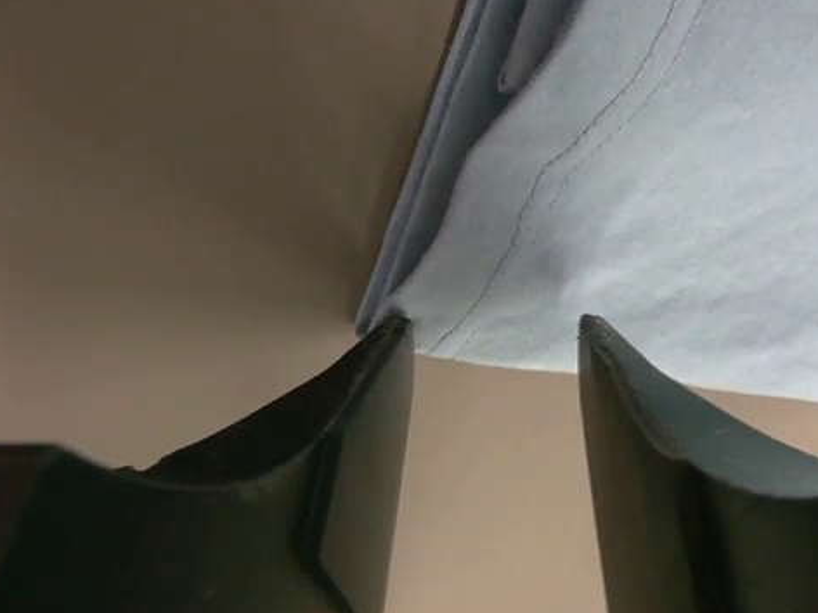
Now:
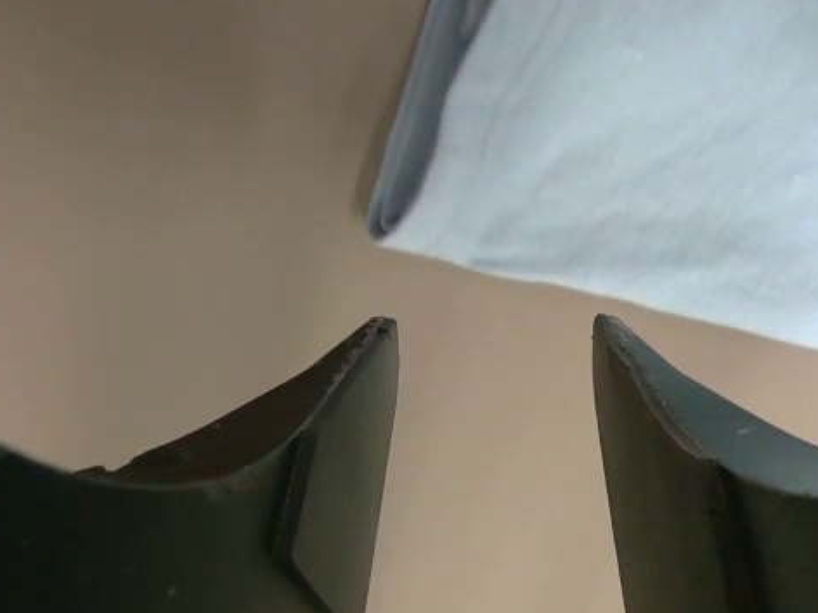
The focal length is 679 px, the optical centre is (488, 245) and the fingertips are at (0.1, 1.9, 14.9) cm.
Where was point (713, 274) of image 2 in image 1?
[785, 351]
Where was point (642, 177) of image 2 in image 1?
[717, 247]
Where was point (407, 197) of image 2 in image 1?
[406, 275]
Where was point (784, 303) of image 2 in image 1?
out of view
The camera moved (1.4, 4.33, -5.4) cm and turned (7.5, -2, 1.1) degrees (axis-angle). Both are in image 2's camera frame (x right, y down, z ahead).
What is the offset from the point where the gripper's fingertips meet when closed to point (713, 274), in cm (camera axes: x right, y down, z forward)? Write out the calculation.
Match in image 1: (785, 351)
Lens distortion: small
Corrected for the turn = (785, 351) rotated by (-7.5, 2, -1.1) degrees = (826, 441)
Disparity in y = 441 - 274 = 167 px
Pixels from centre = 441 - 245 = 196 px
Depth = (focal length * move down - pixels from centre * move ahead) / disparity = (679 * 4.33 - 196 * (-5.4)) / 167 = (2940.07 - (-1058.4)) / 167 = 3998.47 / 167 = 23.9 cm
Right of the camera = (x - centre x) * depth / focal length = (713 - 488) * 23.9 / 679 = 7.9 cm
Down from the camera = (y - centre y) * depth / focal length = (274 - 245) * 23.9 / 679 = 1.0 cm
From the fingertips = (right, down, depth) - fingertips = (7.9, 1.0, 23.9) - (0.1, 1.9, 14.9) = (7.8, -0.9, 9.0) cm
Between the fingers? no
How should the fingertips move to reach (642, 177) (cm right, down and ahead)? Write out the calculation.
Match in image 1: (717, 247)
Lens distortion: small
Corrected for the turn = (717, 247) rotated by (-7.5, 2, -1.1) degrees = (747, 332)
Disparity in y = 332 - 177 = 155 px
Pixels from centre = 332 - 245 = 87 px
Depth = (focal length * move down - pixels from centre * move ahead) / disparity = (679 * 4.33 - 87 * (-5.4)) / 155 = (2940.07 - (-469.8)) / 155 = 3409.87 / 155 = 22.0 cm
Right of the camera = (x - centre x) * depth / focal length = (642 - 488) * 22.0 / 679 = 5.0 cm
Down from the camera = (y - centre y) * depth / focal length = (177 - 245) * 22.0 / 679 = -2.2 cm
From the fingertips = (right, down, depth) - fingertips = (5.0, -2.2, 22.0) - (0.1, 1.9, 14.9) = (4.9, -4.1, 7.1) cm
Between the fingers? no
